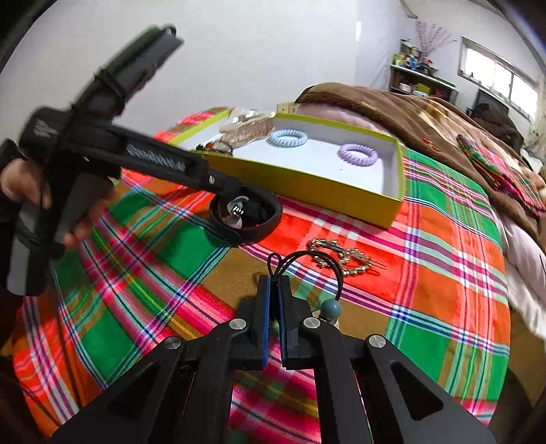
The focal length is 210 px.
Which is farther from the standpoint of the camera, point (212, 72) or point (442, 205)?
point (212, 72)

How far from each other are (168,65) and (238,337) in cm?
103.0

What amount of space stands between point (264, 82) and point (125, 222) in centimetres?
112.6

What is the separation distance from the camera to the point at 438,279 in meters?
0.13

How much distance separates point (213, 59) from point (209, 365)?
3.615ft

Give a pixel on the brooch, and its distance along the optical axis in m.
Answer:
(342,261), 0.148 m

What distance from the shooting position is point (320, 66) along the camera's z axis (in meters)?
1.07

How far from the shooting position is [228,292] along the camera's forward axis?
0.14 metres

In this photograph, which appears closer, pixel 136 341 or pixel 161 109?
pixel 136 341

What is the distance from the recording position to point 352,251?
0.15 metres

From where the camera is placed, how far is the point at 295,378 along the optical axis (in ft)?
0.32

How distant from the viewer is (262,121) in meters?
0.27

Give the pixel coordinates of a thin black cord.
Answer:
(308, 255)

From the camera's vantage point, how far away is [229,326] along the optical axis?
77mm

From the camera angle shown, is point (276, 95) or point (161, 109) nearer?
point (161, 109)

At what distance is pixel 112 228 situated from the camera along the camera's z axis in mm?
183

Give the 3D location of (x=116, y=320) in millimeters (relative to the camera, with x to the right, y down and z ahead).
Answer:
(-116, 69, 115)

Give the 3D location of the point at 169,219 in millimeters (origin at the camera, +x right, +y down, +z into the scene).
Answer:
(-99, -10, 187)

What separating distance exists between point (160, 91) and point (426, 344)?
3.555 feet
